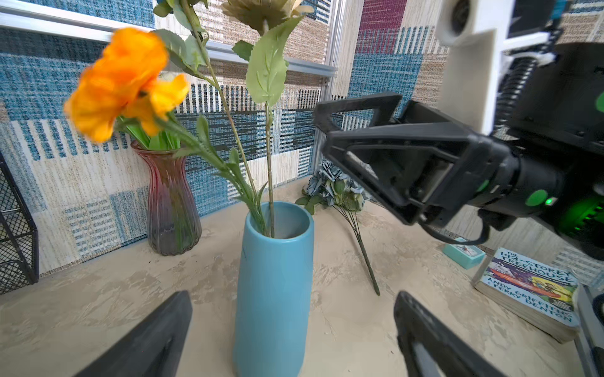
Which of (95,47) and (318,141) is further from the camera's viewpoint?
(318,141)

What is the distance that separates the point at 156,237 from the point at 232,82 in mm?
386

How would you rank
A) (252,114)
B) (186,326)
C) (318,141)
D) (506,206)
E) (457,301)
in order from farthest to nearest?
(318,141) > (252,114) > (457,301) > (506,206) > (186,326)

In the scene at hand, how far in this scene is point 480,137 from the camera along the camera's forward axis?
0.123 metres

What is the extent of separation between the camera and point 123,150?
1.410 ft

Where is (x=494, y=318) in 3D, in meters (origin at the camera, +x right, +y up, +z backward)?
(0.378, -0.236, -0.390)

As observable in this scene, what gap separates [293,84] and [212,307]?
2.049 ft

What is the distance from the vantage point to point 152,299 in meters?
0.358

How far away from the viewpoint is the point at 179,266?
1.381ft

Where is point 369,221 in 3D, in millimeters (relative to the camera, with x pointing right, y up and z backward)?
(237, -110, -634)

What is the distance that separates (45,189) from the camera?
365 mm

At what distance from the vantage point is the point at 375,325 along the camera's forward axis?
35.6 centimetres

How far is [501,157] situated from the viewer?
5.10 inches

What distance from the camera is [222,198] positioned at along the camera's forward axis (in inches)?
25.26

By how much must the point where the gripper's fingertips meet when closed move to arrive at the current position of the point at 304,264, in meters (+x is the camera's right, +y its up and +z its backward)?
(0.014, -0.025, -0.113)

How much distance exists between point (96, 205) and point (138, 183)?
0.082m

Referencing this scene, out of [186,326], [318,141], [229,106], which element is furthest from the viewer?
[318,141]

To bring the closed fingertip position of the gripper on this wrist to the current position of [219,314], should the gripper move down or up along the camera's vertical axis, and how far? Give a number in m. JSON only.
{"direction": "down", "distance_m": 0.153}

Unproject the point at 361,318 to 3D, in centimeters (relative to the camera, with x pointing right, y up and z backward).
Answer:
(12.5, -22.1, -36.6)

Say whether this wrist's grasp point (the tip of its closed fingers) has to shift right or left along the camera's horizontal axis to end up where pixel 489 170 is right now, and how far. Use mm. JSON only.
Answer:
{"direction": "right", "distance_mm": 126}

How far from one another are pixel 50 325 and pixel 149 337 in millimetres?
417

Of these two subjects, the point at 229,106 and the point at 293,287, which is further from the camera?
the point at 229,106

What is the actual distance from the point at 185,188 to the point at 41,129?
0.747ft

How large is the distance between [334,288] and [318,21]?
2.384 ft

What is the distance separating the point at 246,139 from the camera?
0.643m

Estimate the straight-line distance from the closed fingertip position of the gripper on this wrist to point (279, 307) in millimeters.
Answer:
134

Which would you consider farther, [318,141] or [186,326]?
[318,141]
